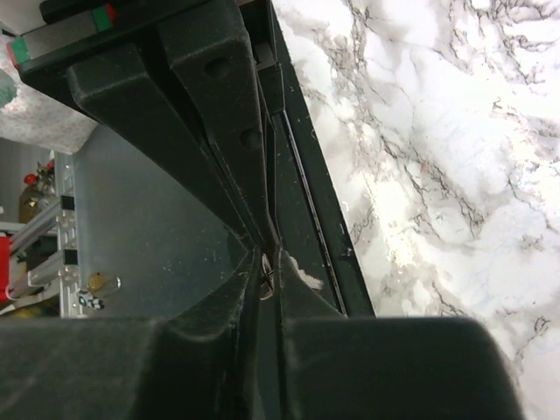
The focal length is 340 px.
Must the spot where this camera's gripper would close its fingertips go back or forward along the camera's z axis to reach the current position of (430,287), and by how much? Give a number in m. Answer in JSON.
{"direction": "forward", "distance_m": 0.154}

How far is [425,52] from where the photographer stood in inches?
13.10

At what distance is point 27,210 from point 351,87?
2202mm

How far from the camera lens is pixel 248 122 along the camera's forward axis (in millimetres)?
115

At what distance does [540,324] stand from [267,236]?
0.237m

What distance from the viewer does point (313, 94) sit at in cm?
40.2

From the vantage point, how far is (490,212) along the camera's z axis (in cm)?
28.4

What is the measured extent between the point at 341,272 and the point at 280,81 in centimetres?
24.5

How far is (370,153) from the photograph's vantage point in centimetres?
35.2

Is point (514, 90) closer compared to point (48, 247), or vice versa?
point (514, 90)

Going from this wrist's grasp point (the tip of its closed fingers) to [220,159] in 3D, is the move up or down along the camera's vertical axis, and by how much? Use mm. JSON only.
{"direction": "up", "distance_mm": 39}

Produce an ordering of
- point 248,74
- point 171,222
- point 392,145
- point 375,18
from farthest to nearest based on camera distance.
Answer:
point 171,222 > point 375,18 > point 392,145 > point 248,74

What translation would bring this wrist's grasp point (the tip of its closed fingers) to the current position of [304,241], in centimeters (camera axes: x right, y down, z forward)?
(3.0, 1.4, 23.6)

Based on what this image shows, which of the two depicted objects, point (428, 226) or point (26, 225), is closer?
point (428, 226)

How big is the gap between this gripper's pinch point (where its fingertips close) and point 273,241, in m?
0.011

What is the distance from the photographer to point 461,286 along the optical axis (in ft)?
0.948

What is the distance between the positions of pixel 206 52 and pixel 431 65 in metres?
0.308

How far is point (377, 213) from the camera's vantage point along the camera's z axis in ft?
1.113

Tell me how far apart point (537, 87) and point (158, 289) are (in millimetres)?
507

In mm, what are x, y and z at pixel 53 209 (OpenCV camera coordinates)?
(-471, -5, 701)

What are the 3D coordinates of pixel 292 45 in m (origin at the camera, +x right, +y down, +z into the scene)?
(0.013, -0.210, 0.430)

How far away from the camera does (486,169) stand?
29.0cm

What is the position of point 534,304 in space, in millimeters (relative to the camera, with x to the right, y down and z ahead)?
(193, 71, 260)

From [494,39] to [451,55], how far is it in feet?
0.116

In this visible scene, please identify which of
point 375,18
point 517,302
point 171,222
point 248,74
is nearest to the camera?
point 248,74

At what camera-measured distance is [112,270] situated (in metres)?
0.590

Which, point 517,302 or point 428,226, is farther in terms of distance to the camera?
point 428,226
